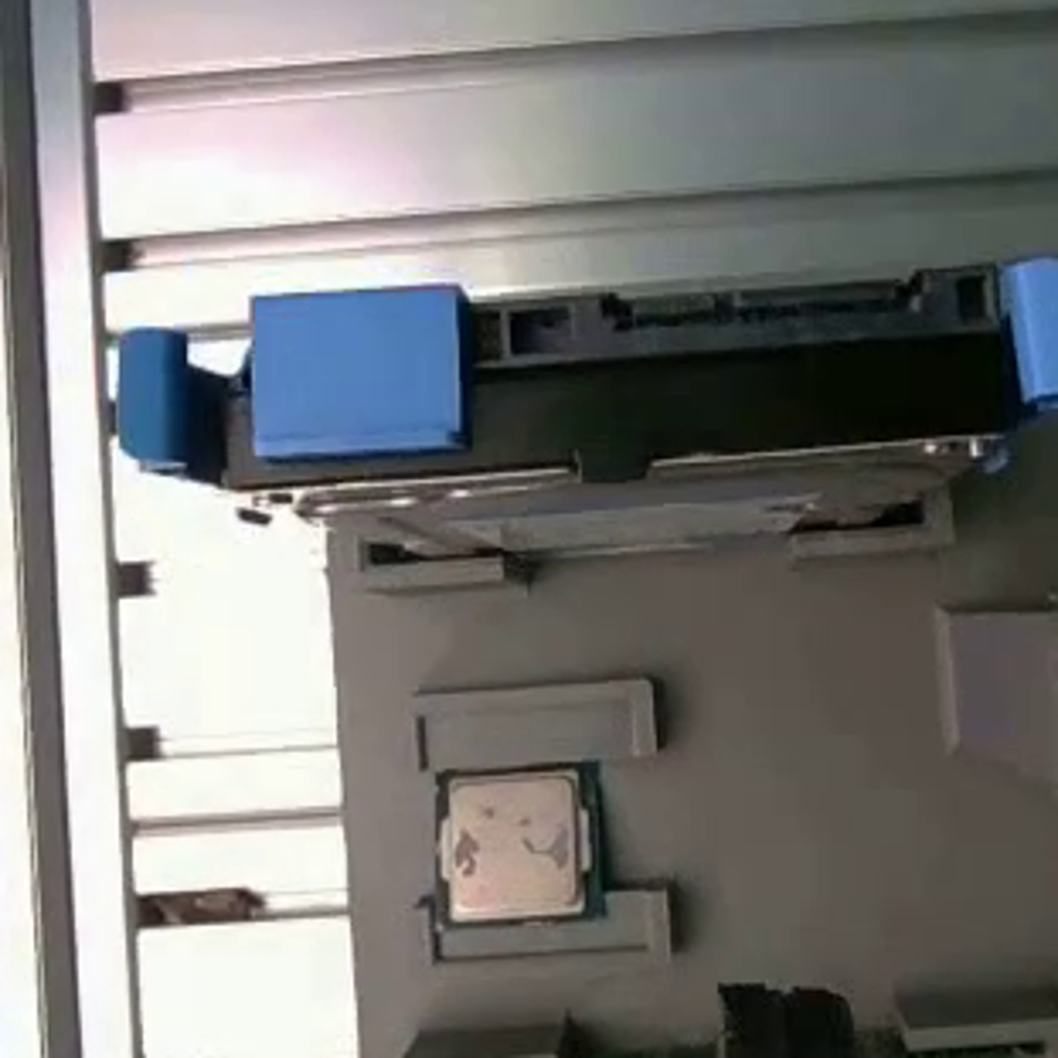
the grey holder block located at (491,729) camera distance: 30.4 centimetres
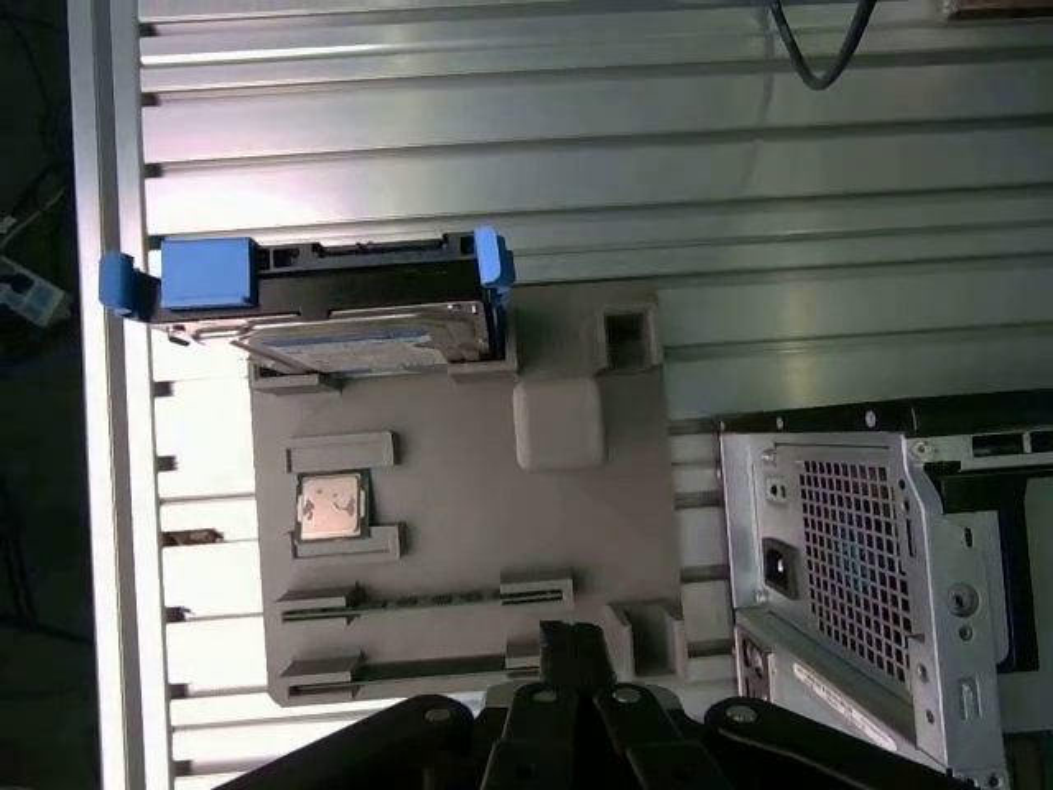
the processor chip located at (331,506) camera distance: 32.7 centimetres
